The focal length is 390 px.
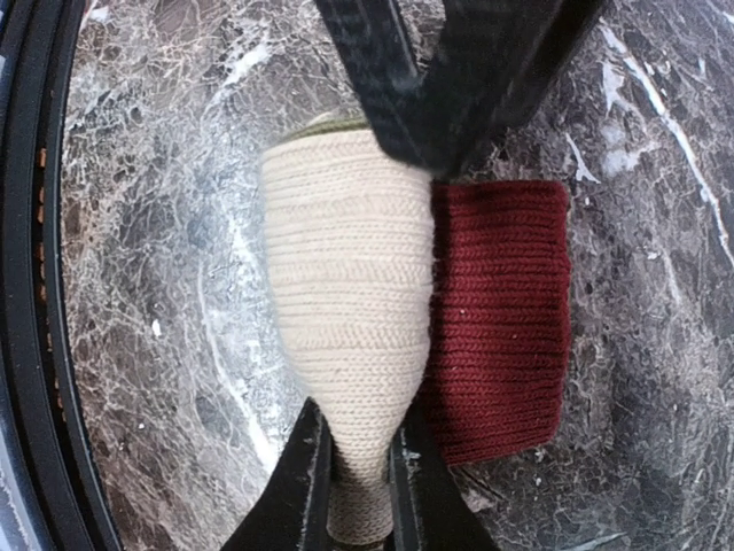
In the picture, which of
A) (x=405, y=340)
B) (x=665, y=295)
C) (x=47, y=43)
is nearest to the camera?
(x=405, y=340)

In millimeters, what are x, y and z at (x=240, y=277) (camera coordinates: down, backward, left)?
(0, -110, 33)

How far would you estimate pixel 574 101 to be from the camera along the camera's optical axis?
104 millimetres

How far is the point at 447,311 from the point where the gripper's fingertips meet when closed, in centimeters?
3.1

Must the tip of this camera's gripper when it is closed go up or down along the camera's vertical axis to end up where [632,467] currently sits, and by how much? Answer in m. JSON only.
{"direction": "down", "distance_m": 0.032}

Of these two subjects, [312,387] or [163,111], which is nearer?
[312,387]

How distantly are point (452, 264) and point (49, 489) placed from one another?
177mm

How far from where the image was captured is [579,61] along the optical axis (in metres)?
0.10

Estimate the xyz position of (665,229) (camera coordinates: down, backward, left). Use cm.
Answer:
(-1.5, -9.8, -9.9)

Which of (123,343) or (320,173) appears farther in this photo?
(123,343)

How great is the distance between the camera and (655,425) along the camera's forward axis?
95 mm

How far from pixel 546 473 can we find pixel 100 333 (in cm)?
15.0

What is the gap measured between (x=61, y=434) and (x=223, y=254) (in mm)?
101

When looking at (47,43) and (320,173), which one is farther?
(47,43)

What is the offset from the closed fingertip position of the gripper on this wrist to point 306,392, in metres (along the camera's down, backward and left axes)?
(0.002, -0.025, 0.015)

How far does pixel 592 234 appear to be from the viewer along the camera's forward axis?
0.331ft

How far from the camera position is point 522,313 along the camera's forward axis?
87 millimetres

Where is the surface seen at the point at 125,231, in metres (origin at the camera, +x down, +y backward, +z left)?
(-0.015, -0.114, 0.076)

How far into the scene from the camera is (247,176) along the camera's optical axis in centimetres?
11.1

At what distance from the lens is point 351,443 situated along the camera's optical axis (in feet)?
0.22

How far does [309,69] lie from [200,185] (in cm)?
5.0

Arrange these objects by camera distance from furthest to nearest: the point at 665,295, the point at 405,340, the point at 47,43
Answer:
the point at 47,43 > the point at 665,295 > the point at 405,340

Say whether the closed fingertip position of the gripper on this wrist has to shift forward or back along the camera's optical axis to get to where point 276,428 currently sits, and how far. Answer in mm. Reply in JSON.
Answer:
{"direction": "forward", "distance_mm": 26}

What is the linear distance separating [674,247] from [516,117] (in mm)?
72

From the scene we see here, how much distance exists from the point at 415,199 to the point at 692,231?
0.341ft

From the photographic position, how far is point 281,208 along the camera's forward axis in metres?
0.08

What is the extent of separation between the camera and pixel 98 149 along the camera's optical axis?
0.387 ft
